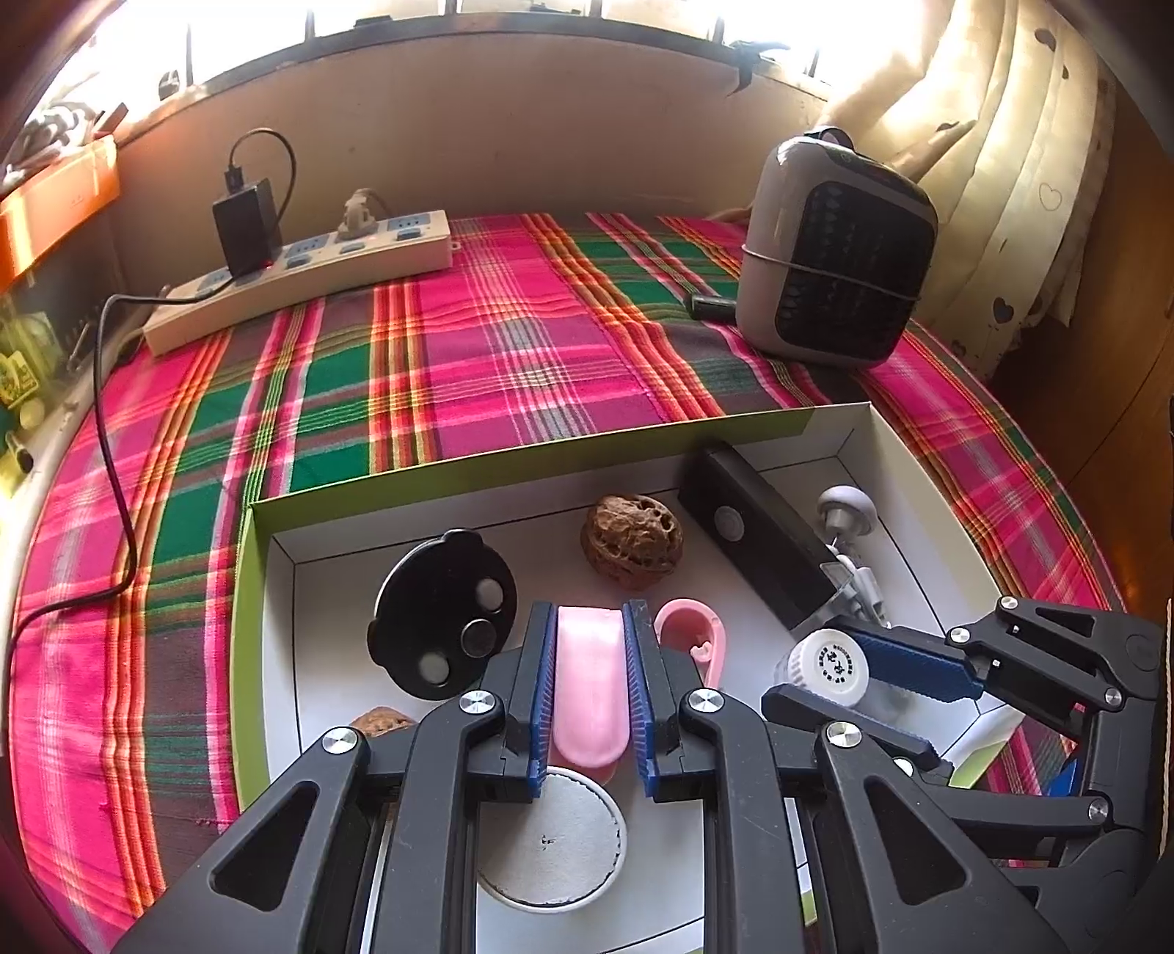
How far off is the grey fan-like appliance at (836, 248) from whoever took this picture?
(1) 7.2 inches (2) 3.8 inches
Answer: 1
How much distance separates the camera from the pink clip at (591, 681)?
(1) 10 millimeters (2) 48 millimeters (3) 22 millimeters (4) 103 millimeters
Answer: 4
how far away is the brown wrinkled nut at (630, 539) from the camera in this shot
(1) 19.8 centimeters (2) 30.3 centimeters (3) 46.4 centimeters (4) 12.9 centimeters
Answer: 4
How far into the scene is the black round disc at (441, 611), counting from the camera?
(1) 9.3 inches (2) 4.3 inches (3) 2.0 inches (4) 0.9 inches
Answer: 2
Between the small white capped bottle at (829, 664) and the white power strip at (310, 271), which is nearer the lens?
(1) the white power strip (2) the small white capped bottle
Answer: 2
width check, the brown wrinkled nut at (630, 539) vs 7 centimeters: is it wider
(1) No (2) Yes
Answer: 1
